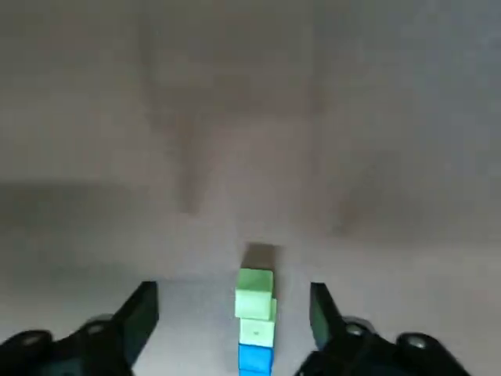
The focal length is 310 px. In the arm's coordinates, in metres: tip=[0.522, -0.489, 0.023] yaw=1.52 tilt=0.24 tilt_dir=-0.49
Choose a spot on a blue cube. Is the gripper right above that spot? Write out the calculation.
Blue cube: at (254, 358)
Going straight down, the gripper lands at: (239, 275)
Error right in the image ~ 0.009 m
Error up in the image ~ -0.055 m
Image right, in the arm's axes = (cos(yaw), sin(yaw)) = (cos(1.52), sin(1.52)) = (0.051, 0.999)
Image up, in the arm's axes = (-sin(yaw), cos(yaw)) = (-0.999, 0.051)
Move = error right * image right + error up * image up = 0.009 * (0.051, 0.999) + (-0.055) * (-0.999, 0.051) = (0.055, 0.006) m
Goal = tip + move = (0.522, -0.489) + (0.055, 0.006) = (0.577, -0.483) m
Length of the move = sqrt(0.055**2 + 0.006**2) = 0.055 m
Lined up (within 0.02 m)? 0.055 >= 0.02, so no
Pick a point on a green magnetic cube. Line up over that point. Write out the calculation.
Green magnetic cube: at (254, 283)
Going straight down, the gripper lands at: (239, 275)
Error right in the image ~ 0.008 m
Error up in the image ~ -0.004 m
Image right, in the arm's axes = (cos(yaw), sin(yaw)) = (cos(1.52), sin(1.52)) = (0.051, 0.999)
Image up, in the arm's axes = (-sin(yaw), cos(yaw)) = (-0.999, 0.051)
Move = error right * image right + error up * image up = 0.008 * (0.051, 0.999) + (-0.004) * (-0.999, 0.051) = (0.004, 0.008) m
Goal = tip + move = (0.522, -0.489) + (0.004, 0.008) = (0.526, -0.481) m
Length of the move = sqrt(0.004**2 + 0.008**2) = 0.009 m
Lined up before the move (within 0.02 m)? 0.009 < 0.02, so yes
